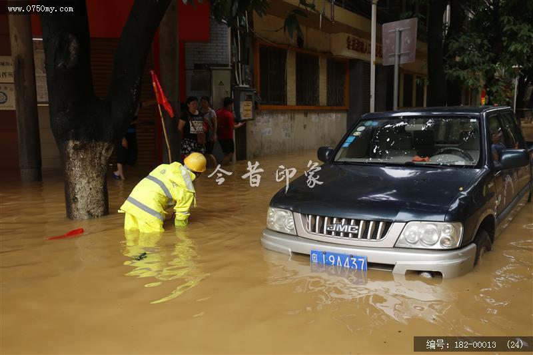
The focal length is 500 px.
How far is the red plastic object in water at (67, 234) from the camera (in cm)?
557.0
